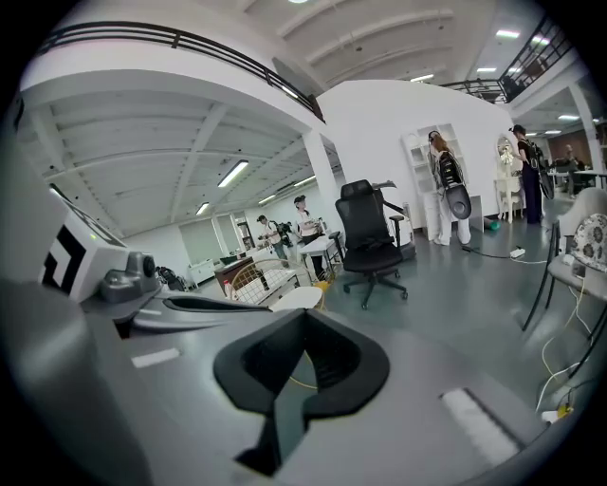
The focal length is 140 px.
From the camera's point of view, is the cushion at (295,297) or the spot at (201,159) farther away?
The more distant is the spot at (201,159).
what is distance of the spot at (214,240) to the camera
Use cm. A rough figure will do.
517 cm.
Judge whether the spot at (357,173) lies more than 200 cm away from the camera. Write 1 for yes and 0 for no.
1
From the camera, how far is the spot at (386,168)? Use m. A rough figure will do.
Depth: 2.25 m.
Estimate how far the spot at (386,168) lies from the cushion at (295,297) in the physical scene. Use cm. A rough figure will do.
They're about 265 cm apart.
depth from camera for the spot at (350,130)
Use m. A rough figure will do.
Estimated at 2.34 m.
